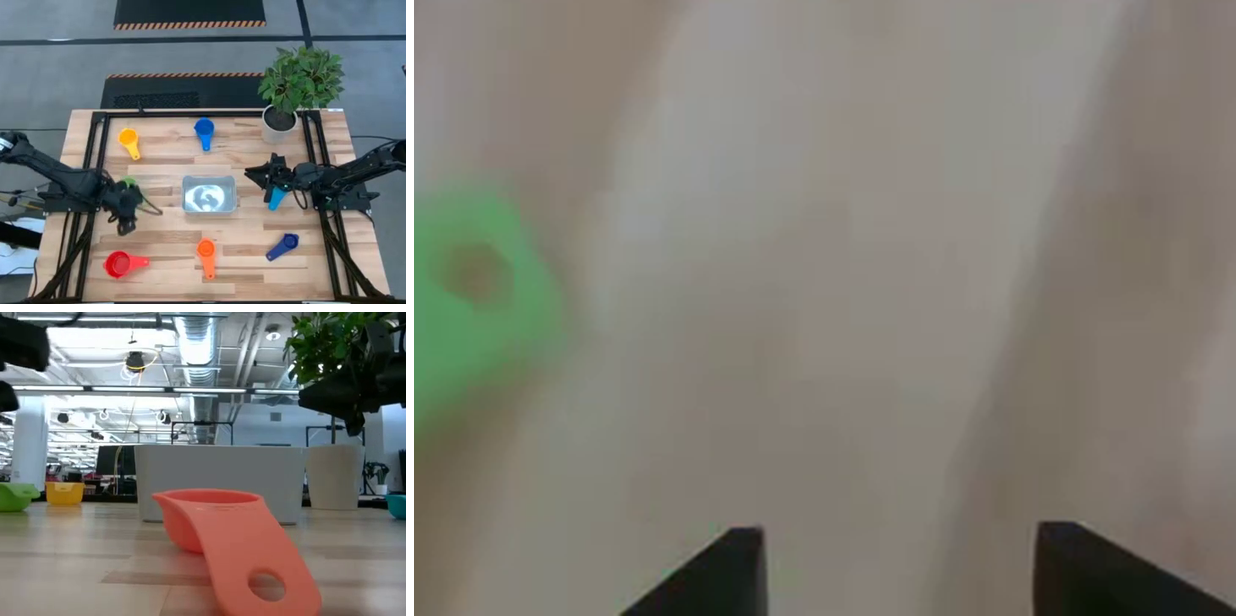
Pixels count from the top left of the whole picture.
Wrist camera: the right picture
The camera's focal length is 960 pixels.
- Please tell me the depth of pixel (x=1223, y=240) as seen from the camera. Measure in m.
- Approx. 0.223 metres.
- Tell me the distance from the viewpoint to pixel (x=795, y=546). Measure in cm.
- Approx. 19.7 centimetres.
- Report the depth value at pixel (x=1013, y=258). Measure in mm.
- Approx. 210 millimetres.
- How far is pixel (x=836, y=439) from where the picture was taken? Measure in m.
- Approx. 0.199 metres.
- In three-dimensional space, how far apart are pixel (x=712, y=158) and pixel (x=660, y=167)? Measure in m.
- Approx. 0.011 metres.
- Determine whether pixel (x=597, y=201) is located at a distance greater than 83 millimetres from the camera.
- Yes.
